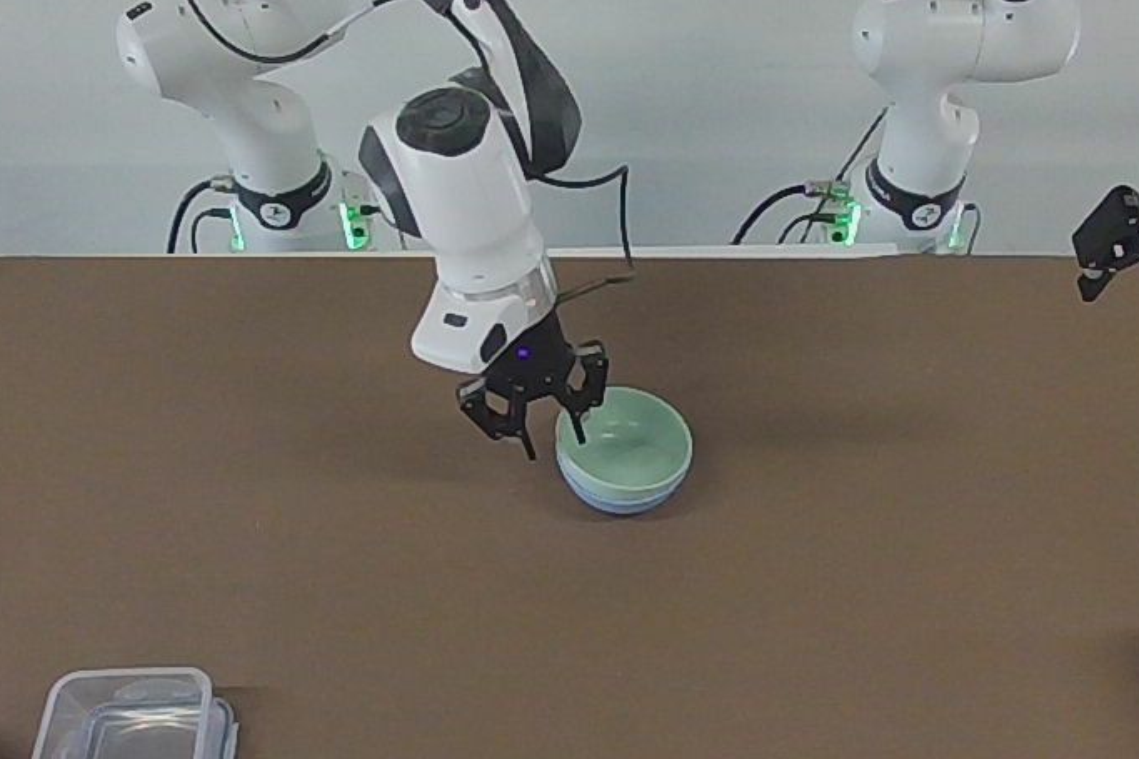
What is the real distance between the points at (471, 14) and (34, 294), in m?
0.70
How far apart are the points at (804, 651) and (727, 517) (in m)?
0.16
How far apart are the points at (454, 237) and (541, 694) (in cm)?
41.7
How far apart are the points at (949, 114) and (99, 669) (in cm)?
108.9
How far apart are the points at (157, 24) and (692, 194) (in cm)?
111.4
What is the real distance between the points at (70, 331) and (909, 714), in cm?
98.7
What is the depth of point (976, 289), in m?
1.22
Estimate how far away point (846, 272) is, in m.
1.25
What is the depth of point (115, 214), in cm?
194.5
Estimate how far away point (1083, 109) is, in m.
1.85
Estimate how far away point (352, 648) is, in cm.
94.6
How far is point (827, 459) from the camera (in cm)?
108.1
